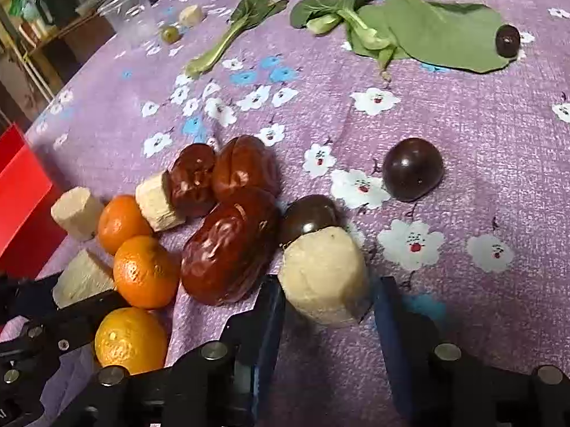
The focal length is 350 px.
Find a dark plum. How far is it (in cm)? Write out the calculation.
Position in the image: (309, 215)
Endpoints: (281, 227), (337, 206)
Span in the image = √((337 - 281)² + (227 - 206)²) = 60 px
Actual span ≈ 2.4 cm
Depth = focal length · actual span / span in the image = 350 · 2.4 / 60 = 14.0 cm
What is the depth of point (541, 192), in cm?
13.6
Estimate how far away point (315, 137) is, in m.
0.187
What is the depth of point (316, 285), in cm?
10.5
